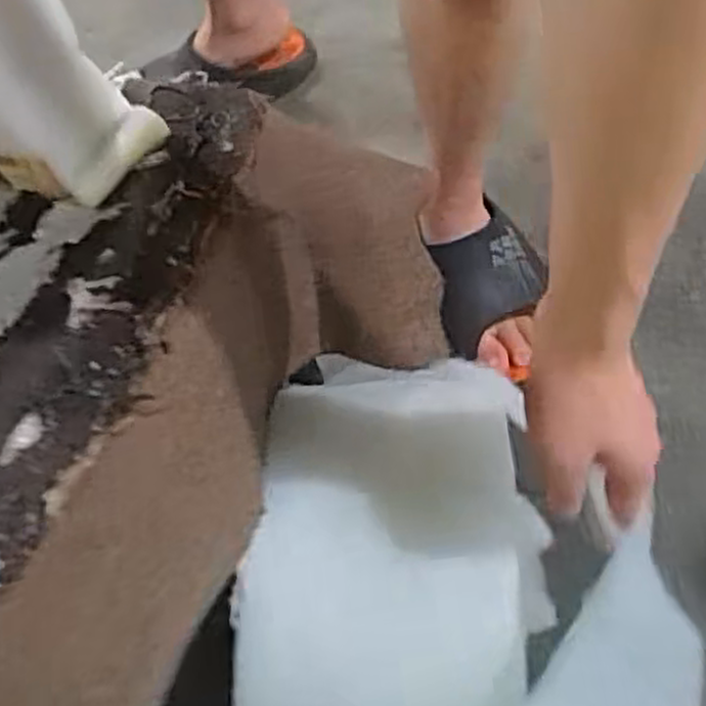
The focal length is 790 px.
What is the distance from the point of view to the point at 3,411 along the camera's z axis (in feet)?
1.229

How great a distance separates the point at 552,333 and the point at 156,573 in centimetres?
22.5

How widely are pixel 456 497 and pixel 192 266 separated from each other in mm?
246

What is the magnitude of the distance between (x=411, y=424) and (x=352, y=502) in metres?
0.065

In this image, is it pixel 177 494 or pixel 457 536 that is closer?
pixel 177 494

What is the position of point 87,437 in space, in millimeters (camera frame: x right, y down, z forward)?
(-115, 32, 359)

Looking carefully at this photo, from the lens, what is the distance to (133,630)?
40.2 centimetres

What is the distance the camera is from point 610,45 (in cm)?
24.2

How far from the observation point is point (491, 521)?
53.4 centimetres

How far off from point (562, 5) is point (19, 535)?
11.62 inches

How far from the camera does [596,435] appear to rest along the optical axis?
0.405 meters

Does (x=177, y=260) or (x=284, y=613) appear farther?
(x=284, y=613)

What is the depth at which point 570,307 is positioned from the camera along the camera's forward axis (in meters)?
0.368

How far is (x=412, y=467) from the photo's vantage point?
554 millimetres

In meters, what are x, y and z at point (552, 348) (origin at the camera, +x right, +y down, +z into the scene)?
(0.098, -0.006, 0.391)

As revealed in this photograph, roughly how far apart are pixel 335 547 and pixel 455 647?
0.093 meters

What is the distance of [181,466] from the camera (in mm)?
418

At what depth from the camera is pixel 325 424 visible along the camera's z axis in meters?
0.567

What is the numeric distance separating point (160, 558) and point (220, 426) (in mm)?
75

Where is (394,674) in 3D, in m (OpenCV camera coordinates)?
(0.026, 0.184, 0.520)
